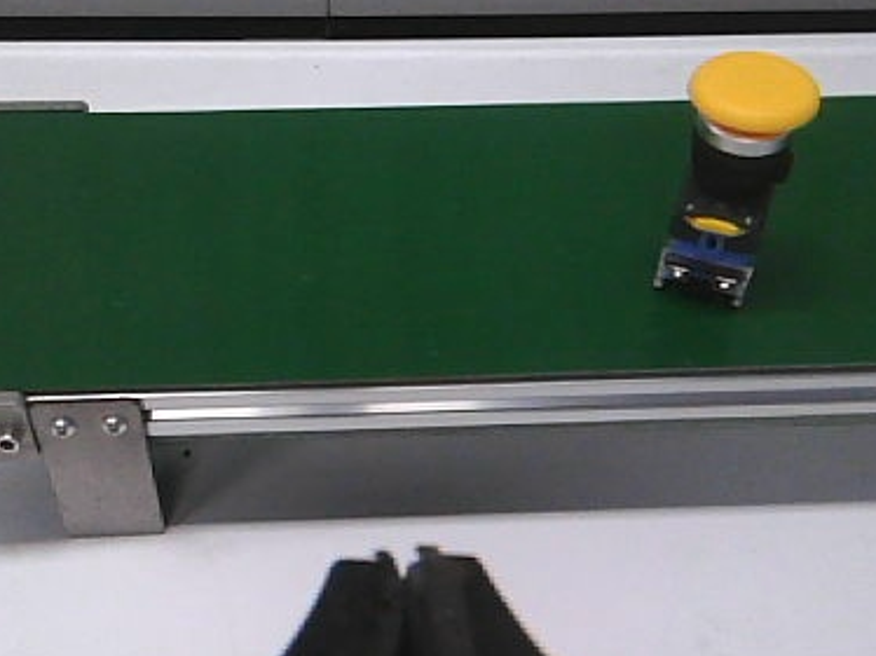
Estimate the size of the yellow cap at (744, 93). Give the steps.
Real span ≈ 3.6 cm
Edges: (692, 93), (818, 93)
Span in pixels = 818 − 692 = 126 px
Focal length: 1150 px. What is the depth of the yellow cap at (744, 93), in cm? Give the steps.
Distance from the camera = focal length × real span ÷ span in pixels = 1150 × 3.6 ÷ 126 = 32.9 cm
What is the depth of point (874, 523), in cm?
41.0
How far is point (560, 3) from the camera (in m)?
0.620
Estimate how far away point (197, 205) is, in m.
0.415
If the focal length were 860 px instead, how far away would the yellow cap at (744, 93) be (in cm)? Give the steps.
Distance from the camera = focal length × real span ÷ span in pixels = 860 × 3.6 ÷ 126 = 24.6 cm
